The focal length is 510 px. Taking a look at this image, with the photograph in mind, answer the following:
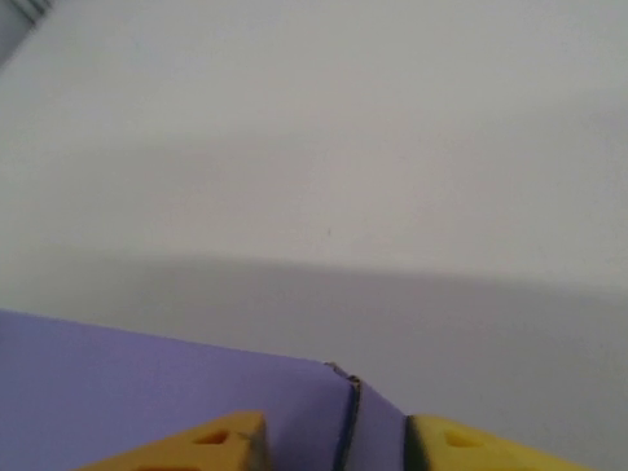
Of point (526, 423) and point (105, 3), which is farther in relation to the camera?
point (105, 3)

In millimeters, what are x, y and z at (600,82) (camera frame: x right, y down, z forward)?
(137, -74, 238)

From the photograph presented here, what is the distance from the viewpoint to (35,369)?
138 millimetres

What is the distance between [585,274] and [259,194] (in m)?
0.181

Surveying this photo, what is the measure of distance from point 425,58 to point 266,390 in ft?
0.835

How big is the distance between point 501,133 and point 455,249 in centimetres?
6.8

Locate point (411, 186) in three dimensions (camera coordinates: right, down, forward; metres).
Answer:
(0.049, -0.024, 0.254)

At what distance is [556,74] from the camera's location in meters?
0.253

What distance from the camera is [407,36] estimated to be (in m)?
0.324

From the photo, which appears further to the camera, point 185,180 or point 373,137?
point 185,180

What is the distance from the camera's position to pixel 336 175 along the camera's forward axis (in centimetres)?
28.2

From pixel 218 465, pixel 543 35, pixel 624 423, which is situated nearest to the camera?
pixel 218 465

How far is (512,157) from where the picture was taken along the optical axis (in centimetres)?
23.7

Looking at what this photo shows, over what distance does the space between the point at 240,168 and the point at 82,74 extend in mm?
303

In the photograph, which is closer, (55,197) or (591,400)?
(591,400)

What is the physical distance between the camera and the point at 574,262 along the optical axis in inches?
7.71

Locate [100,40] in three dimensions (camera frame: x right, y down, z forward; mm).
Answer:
(-230, -210, 557)

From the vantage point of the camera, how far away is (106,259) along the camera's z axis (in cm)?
33.3

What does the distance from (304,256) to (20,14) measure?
2.286ft

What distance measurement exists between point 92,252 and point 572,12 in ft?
1.072

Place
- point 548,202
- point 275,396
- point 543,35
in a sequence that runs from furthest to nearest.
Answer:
1. point 543,35
2. point 548,202
3. point 275,396

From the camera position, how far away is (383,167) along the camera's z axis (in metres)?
0.270

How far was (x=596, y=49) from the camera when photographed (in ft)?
0.822
